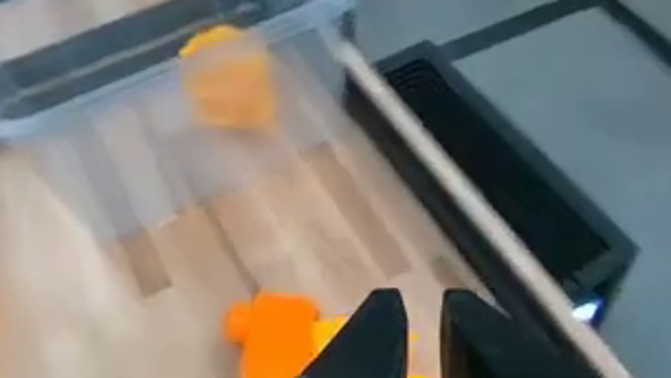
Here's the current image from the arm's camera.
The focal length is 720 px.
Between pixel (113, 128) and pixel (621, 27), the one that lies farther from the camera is pixel (621, 27).
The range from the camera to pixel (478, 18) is 1.94 meters.
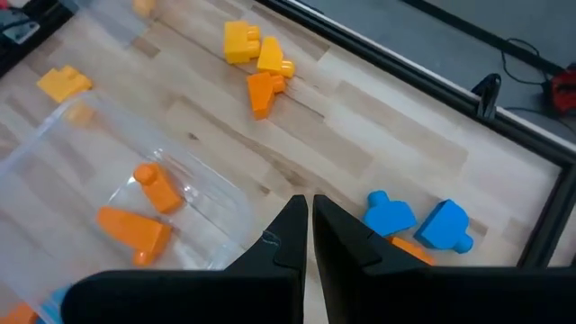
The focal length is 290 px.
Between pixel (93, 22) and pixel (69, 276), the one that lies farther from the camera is pixel (93, 22).
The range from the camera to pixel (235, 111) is 0.48 meters.
